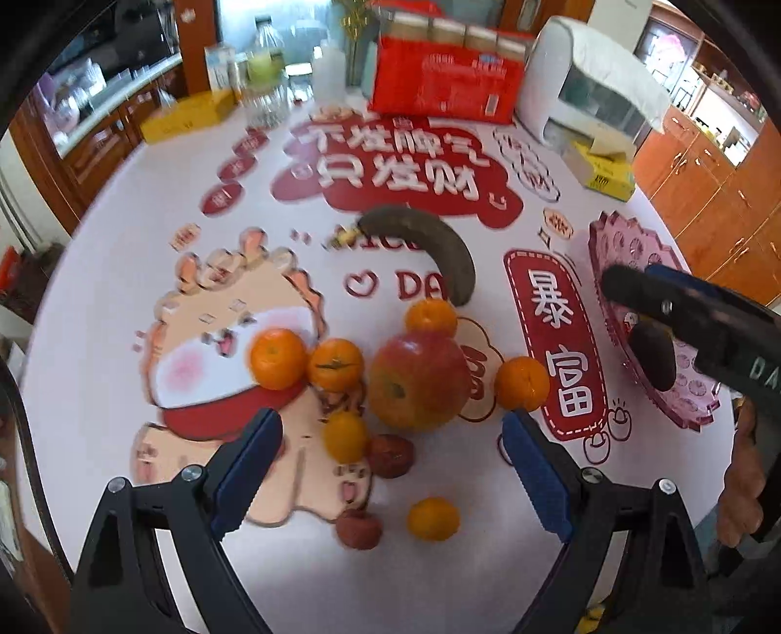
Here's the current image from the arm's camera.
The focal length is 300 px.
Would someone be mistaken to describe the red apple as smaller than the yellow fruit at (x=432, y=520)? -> Yes
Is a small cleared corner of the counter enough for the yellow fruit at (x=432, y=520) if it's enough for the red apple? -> Yes
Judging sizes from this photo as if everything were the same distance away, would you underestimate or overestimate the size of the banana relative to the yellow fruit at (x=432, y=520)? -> Underestimate
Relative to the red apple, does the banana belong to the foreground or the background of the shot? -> The background
